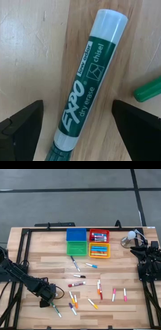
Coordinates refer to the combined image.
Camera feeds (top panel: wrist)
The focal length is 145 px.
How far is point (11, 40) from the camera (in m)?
0.096
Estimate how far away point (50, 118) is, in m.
0.109
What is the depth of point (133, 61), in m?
0.100
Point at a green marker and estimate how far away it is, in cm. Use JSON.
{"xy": [88, 80], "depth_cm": 8.4}
